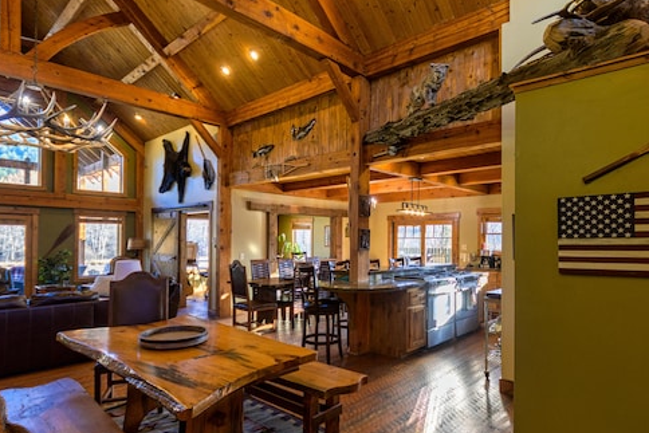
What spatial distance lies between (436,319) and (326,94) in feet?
11.3

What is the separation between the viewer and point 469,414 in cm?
299

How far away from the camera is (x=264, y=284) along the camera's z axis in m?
5.76

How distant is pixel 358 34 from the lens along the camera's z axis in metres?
4.68

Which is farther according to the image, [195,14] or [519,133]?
[195,14]

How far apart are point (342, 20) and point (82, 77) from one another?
11.8ft

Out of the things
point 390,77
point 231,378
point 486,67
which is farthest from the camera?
point 390,77

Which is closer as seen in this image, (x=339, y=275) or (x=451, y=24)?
(x=451, y=24)

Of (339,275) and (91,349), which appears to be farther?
(339,275)

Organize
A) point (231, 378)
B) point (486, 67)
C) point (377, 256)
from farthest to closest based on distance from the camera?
point (377, 256)
point (486, 67)
point (231, 378)

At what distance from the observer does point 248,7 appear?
3.63m

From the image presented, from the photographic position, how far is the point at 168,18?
5.89 meters

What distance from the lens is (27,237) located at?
27.2 ft

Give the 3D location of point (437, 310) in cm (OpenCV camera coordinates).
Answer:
(150, 123, 496)

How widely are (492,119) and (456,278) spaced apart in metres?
2.42

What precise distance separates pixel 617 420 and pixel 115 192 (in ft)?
32.7

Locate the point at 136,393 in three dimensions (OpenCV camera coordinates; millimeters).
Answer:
(-1277, 1213, 2714)

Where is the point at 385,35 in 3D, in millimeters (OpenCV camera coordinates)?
(735, -2127, 4547)

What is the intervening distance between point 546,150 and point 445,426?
2.09 m

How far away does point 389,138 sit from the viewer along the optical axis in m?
4.42

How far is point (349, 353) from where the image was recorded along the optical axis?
474cm

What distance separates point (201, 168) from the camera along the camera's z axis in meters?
7.78

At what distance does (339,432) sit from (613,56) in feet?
9.71
